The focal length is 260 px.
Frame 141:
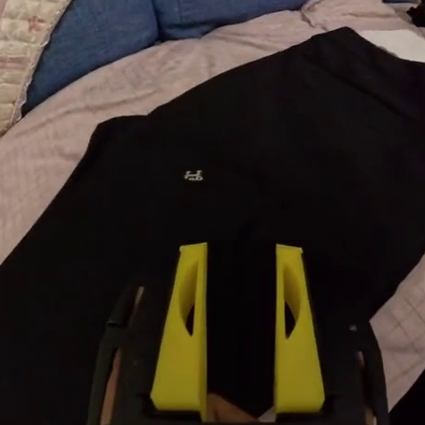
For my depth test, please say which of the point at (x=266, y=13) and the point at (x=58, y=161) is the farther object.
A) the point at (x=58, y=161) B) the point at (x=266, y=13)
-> B) the point at (x=266, y=13)
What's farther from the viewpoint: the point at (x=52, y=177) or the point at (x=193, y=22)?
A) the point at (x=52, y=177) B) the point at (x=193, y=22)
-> B) the point at (x=193, y=22)
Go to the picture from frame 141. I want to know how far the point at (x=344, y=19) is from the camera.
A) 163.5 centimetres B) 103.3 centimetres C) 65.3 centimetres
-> C) 65.3 centimetres
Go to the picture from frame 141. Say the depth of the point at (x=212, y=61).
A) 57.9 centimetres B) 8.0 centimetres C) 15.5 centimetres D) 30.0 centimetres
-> A) 57.9 centimetres
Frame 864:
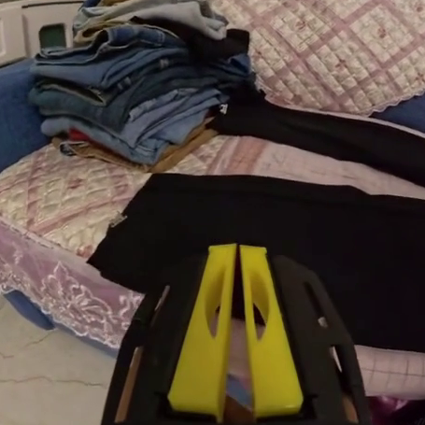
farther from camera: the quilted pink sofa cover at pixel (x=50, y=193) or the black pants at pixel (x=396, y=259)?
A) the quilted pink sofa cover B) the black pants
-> A) the quilted pink sofa cover
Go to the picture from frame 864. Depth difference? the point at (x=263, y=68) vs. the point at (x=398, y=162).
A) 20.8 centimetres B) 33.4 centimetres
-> B) 33.4 centimetres
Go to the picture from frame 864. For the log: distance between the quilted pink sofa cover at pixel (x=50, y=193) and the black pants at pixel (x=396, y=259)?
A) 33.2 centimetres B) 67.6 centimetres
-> B) 67.6 centimetres
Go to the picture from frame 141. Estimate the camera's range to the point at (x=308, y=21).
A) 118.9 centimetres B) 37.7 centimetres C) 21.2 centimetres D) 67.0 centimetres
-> D) 67.0 centimetres
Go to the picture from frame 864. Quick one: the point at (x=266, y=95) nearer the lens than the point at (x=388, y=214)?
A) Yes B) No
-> B) No
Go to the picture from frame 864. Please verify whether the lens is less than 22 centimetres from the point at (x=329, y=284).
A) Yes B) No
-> B) No
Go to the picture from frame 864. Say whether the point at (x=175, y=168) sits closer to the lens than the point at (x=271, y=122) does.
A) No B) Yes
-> B) Yes
